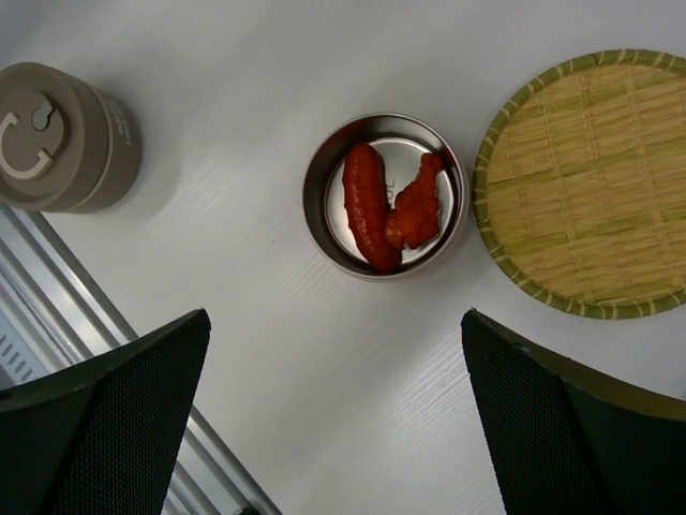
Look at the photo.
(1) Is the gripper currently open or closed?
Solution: The gripper is open.
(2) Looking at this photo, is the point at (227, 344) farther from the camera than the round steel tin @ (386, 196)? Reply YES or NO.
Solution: YES
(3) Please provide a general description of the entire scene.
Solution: The scene is viewed from above a pale, smooth surface, with a pair of dark gripper fingers entering from the lower edge. Several household items rest on the surface, among them a metal dish of food, a woven tray and a lidded container. Metal rails run diagonally across the lower left.
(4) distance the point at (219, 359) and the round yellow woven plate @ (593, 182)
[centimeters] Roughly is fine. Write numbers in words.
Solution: Thirty-three centimetres
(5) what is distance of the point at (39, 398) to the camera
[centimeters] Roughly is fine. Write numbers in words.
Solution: Seven centimetres
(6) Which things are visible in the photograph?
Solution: The photograph shows a round metal dish holding reddish food items, a round woven tray, a brownish-grey lidded container, a pale surface, metal rails and two dark gripper fingers.
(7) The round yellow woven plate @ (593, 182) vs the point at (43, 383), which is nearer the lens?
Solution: The point at (43, 383)
